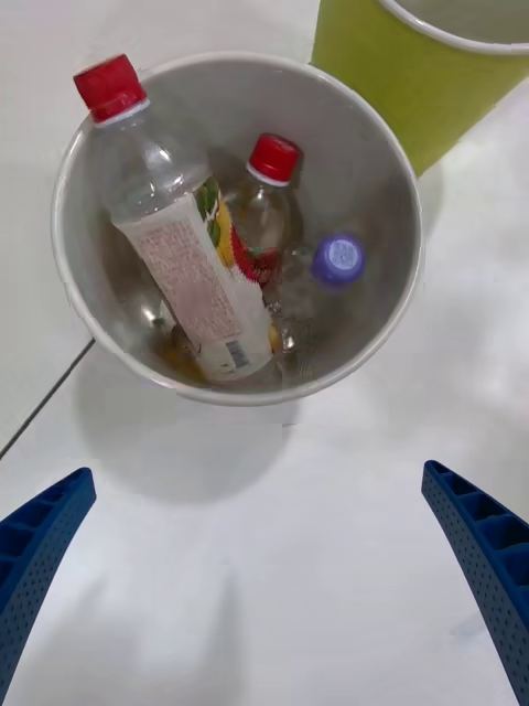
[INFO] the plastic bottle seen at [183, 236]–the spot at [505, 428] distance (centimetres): 41.8
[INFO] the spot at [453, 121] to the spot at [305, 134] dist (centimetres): 13.7
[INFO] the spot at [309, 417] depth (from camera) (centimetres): 45.9
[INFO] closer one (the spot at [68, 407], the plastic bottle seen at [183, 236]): plastic bottle seen at [183, 236]
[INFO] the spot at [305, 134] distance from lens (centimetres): 29.6
